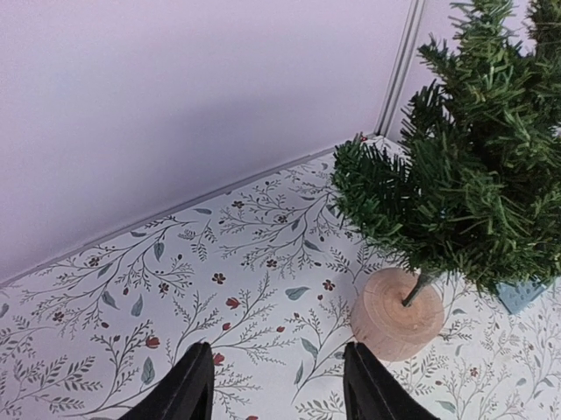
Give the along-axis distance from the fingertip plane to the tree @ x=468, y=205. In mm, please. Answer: roughly 65 millimeters
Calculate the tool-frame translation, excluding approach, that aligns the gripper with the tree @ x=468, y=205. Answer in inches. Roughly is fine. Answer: right by 4 inches / up by 1 inch
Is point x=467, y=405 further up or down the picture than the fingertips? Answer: down
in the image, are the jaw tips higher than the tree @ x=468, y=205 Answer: no
